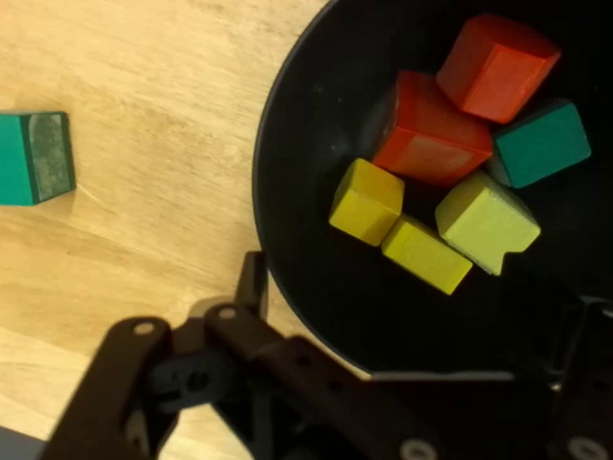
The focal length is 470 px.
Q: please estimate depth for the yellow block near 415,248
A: The yellow block near 415,248 sits about 19.4 centimetres away.
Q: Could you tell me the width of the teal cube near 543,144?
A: Roughly 2.4 centimetres.
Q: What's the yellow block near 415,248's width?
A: Looks like 1.8 centimetres.
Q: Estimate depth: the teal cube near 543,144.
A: Depth: 18.2 centimetres.
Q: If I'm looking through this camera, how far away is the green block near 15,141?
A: Approximately 19.8 centimetres.
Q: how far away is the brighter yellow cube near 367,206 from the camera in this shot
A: The camera is 19.3 centimetres from the brighter yellow cube near 367,206.
